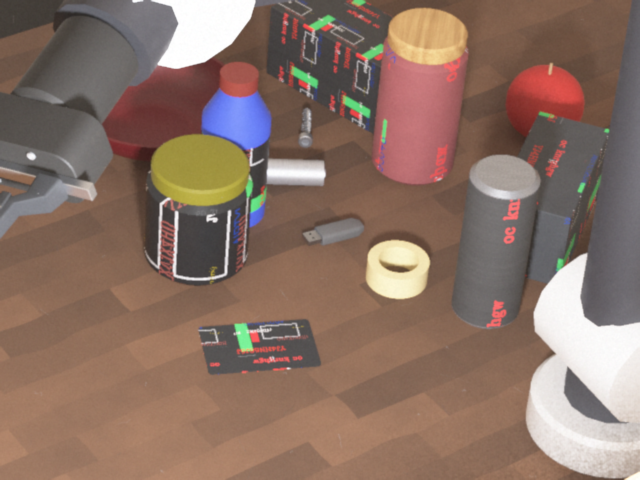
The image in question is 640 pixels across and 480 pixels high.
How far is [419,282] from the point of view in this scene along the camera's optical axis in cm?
181.1

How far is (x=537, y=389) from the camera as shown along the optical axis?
66.50 inches

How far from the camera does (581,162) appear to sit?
185.4cm

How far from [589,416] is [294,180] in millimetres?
365

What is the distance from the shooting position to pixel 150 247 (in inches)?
70.93

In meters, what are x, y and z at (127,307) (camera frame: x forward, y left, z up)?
(1.781, 0.148, -0.052)

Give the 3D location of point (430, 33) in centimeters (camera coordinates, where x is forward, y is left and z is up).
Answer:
(186.0, -8.9, 16.5)

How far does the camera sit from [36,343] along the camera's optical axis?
68.56 inches

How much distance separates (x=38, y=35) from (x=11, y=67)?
55 millimetres

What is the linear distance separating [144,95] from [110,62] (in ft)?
2.16

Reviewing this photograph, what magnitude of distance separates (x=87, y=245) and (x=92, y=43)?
52.2 centimetres

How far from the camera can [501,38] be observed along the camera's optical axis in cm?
211.1

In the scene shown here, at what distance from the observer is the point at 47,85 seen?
131.1 centimetres

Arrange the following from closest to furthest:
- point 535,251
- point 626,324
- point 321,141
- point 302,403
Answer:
point 626,324, point 302,403, point 535,251, point 321,141

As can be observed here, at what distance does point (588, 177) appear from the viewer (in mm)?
1839

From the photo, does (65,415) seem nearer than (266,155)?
Yes

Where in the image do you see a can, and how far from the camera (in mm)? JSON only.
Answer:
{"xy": [495, 241], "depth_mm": 1733}

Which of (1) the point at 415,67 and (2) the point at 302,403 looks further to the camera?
(1) the point at 415,67
